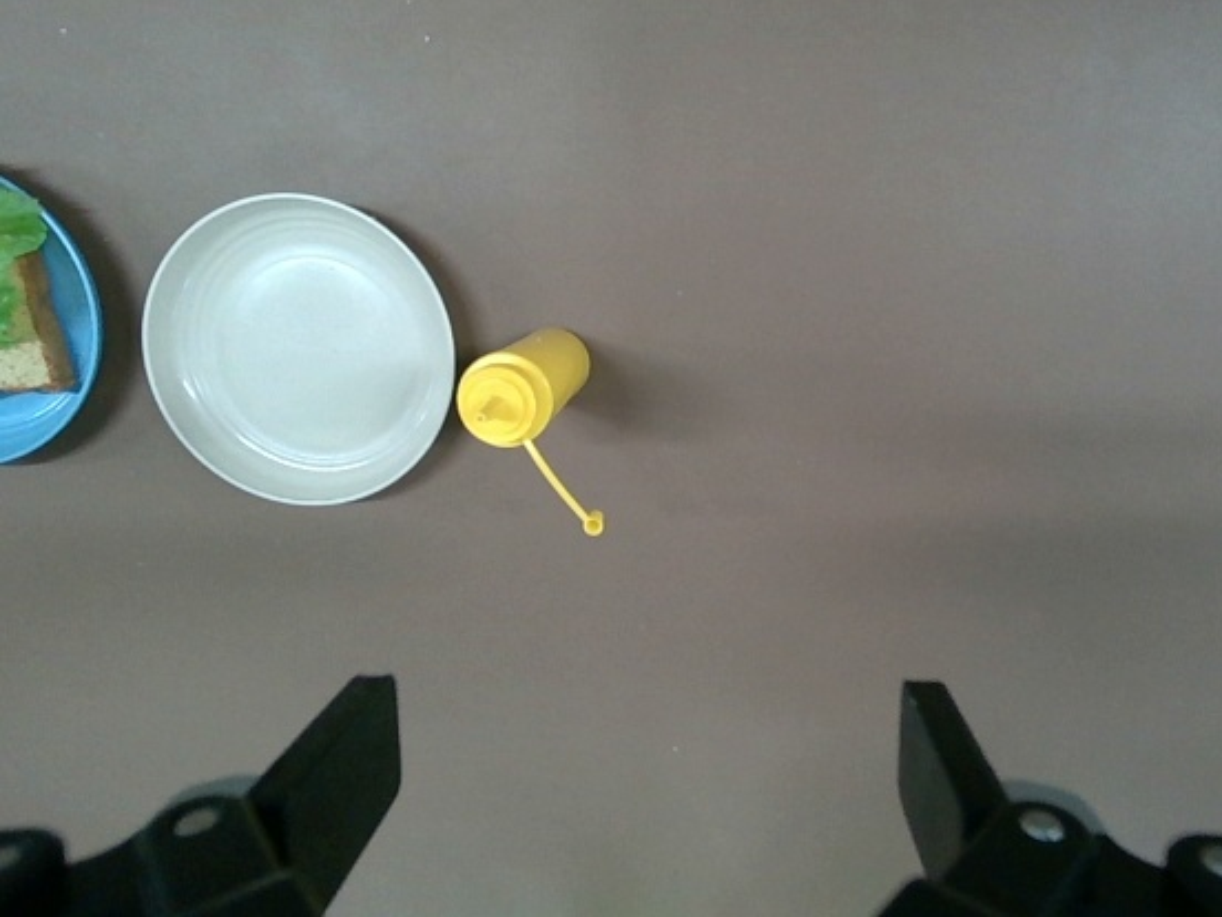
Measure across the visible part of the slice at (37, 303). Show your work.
Physical size ≈ 8.9 cm
Opposite edges: (37, 251), (37, 390)
Size in the image = 390 - 251 = 139 px
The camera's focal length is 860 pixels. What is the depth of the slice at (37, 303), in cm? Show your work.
Distance = focal length · physical size / size in the image = 860 · 8.9 / 139 = 55.1 cm
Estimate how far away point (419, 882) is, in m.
0.637
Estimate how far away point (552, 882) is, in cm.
63.6
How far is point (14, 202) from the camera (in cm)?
51.7
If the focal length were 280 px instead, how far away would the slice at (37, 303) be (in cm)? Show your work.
Distance = focal length · physical size / size in the image = 280 · 8.9 / 139 = 17.9 cm
